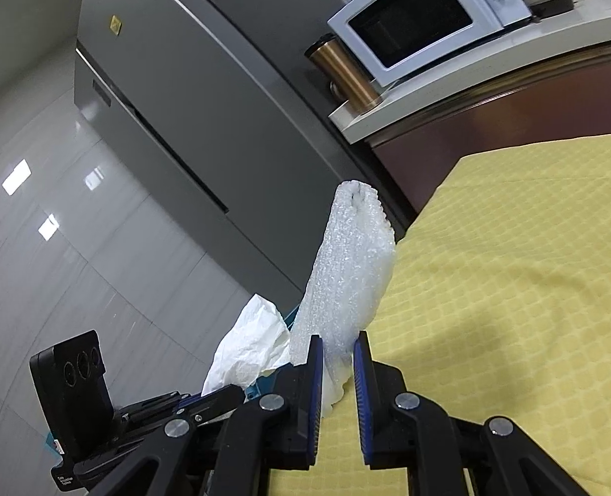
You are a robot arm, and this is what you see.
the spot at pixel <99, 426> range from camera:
167 millimetres.
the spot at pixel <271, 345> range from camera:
212 millimetres.
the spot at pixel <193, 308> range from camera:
1322 millimetres.
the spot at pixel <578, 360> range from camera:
107 millimetres.
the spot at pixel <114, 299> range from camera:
1131 millimetres.
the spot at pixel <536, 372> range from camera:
123 millimetres.
